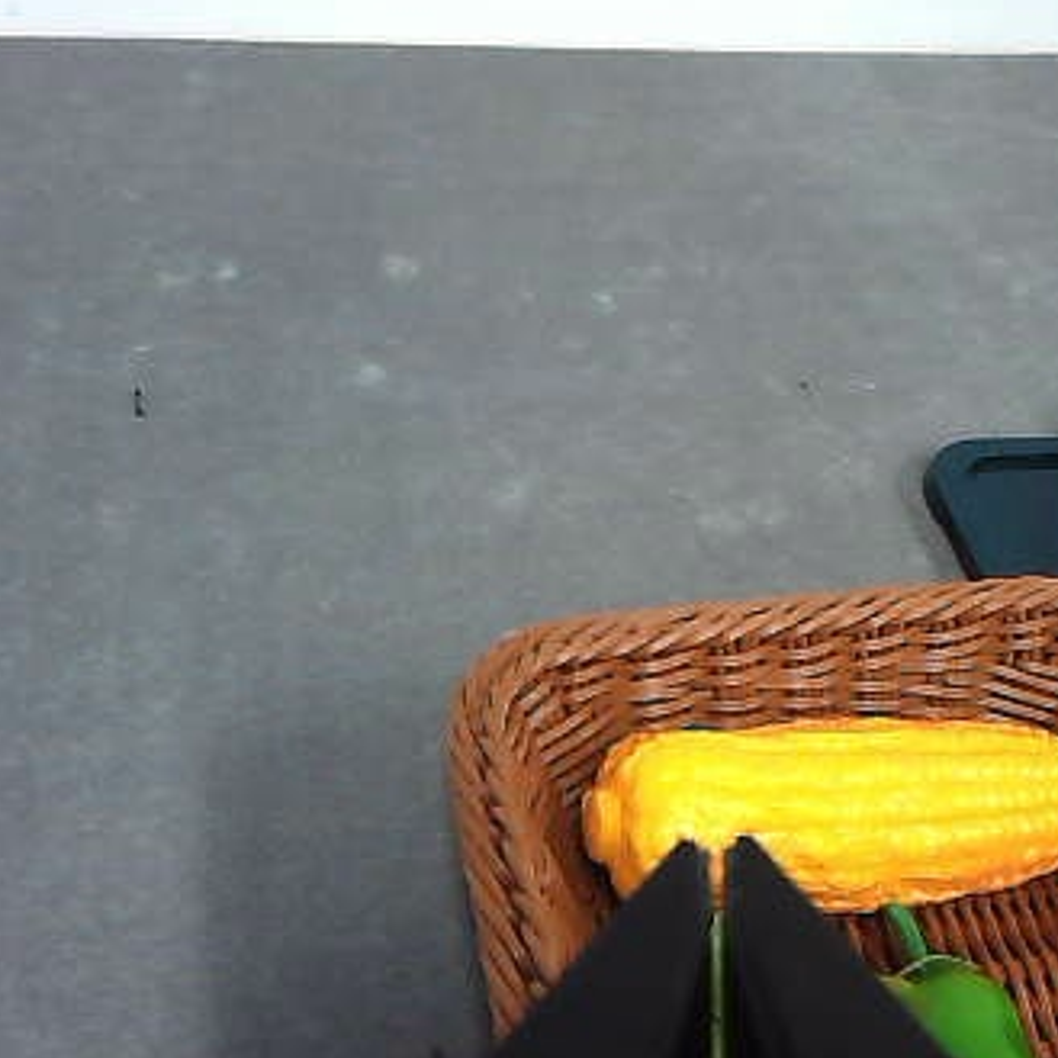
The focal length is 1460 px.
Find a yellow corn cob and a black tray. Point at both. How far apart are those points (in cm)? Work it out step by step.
Yellow corn cob: pixel (882, 811), depth ≈ 34.4 cm
Black tray: pixel (1027, 506), depth ≈ 52.5 cm
Gap in the image plane ≈ 10.2 cm
Depth gap = 52.5 - 34.4 = 18.1 cm
Straight-line distance = √(gap in the image plane² + depth gap²) = √(10.2² + 18.1²) = 20.8 cm
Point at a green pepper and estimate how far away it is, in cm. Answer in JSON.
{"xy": [963, 1008], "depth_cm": 31.9}
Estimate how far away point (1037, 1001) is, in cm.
36.1
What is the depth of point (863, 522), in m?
0.511
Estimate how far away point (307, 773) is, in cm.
39.9
